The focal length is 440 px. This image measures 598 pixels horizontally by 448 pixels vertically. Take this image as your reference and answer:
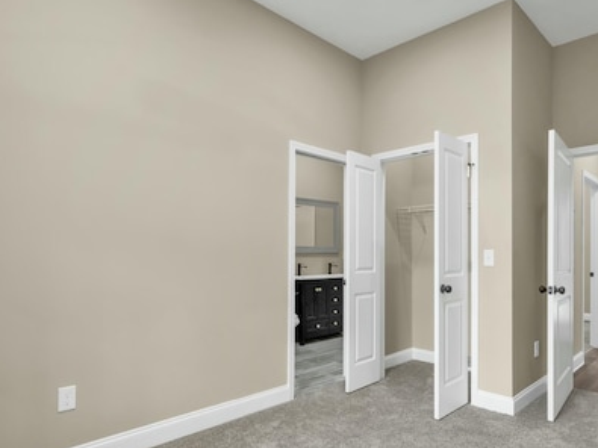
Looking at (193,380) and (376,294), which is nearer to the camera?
(193,380)

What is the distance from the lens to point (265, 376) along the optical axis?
3.29 meters

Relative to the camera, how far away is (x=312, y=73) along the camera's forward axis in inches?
152

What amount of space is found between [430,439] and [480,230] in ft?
5.25

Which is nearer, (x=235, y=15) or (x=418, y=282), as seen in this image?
(x=235, y=15)

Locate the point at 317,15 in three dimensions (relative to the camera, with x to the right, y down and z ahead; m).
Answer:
(0.14, -1.64, 3.62)

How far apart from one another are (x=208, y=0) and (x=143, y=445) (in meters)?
2.89

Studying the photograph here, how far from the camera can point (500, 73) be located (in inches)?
133

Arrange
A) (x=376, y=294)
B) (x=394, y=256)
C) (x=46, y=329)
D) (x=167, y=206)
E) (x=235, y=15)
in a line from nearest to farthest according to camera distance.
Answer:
(x=46, y=329) < (x=167, y=206) < (x=235, y=15) < (x=376, y=294) < (x=394, y=256)

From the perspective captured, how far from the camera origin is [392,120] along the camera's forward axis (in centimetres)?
409

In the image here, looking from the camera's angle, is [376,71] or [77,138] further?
[376,71]

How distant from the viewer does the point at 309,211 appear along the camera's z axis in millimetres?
6109

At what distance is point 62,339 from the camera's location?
2280mm

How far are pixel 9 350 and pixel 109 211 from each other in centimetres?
86

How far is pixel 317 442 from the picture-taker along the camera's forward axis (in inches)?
104

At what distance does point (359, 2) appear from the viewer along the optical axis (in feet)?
11.3

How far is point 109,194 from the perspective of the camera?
2501mm

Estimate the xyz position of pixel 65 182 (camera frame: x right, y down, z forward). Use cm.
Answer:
(-123, -21, 234)

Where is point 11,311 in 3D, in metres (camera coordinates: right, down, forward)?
(-1.40, 0.43, 2.12)

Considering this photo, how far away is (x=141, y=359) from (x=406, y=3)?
314cm

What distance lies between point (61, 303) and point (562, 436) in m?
3.10

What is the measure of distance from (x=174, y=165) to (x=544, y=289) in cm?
279

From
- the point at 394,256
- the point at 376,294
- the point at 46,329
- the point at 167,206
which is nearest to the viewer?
the point at 46,329
